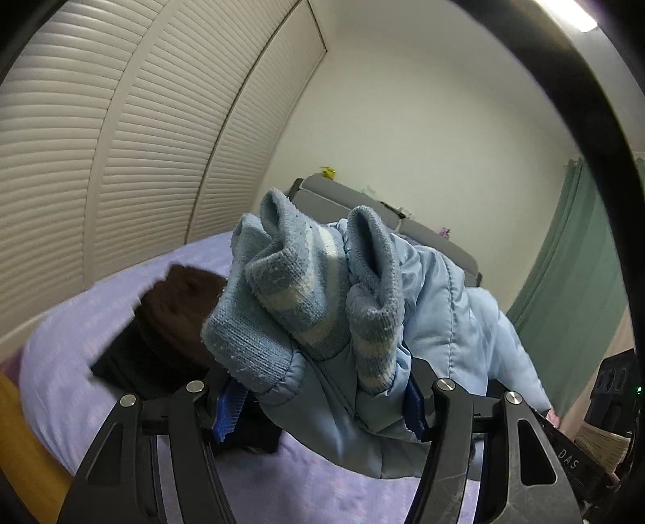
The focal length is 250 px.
Find the depth of the surface at 210,268. Round it.
about 0.7 metres
As seen in the photo, which lies farther from the camera: the surface at 306,439 or the surface at 273,171?
the surface at 273,171
So how far is the surface at 153,265 from the surface at 454,106? Round it.
about 2.5 metres
